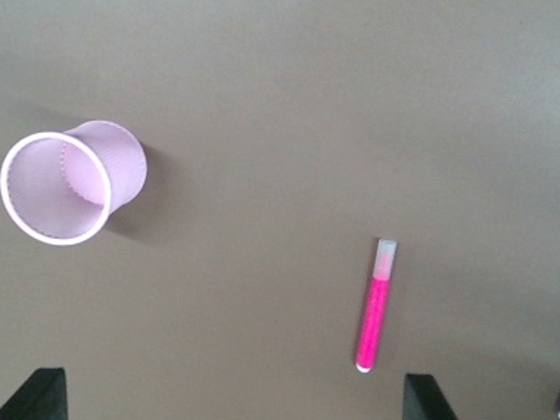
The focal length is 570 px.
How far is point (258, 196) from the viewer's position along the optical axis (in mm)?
522

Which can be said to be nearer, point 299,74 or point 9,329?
point 299,74

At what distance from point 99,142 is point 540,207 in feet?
1.24

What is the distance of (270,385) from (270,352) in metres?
0.04

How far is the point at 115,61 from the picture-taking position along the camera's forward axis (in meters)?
0.50

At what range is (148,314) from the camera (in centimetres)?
56.7

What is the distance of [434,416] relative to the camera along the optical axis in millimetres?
127

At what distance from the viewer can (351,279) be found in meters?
0.54

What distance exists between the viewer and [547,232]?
0.51 m

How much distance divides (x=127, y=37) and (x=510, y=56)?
0.33 m

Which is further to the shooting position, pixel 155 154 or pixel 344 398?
pixel 344 398

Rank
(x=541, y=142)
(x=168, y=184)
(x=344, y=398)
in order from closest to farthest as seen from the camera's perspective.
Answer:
(x=541, y=142) → (x=168, y=184) → (x=344, y=398)

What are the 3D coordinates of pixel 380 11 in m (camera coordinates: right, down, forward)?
(0.083, -0.164, 0.467)

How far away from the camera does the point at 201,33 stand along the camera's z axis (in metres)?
0.49

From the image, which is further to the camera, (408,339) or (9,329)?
(9,329)

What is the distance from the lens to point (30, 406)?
130mm

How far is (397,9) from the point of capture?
0.47 metres

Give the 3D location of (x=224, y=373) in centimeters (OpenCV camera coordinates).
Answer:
(-5.6, 16.4, 57.7)

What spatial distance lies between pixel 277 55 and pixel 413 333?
287mm

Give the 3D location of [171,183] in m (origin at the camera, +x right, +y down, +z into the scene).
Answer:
(-0.100, -0.025, 0.527)

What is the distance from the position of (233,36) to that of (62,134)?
165 mm

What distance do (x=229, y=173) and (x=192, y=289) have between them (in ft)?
0.40

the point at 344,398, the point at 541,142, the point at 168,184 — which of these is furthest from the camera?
the point at 344,398
